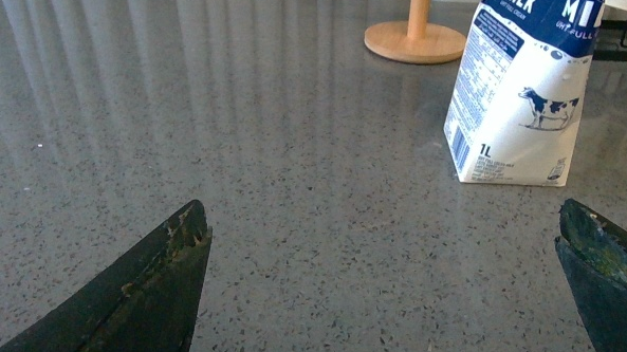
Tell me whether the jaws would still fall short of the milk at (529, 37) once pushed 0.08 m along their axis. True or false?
true
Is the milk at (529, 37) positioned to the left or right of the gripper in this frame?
right
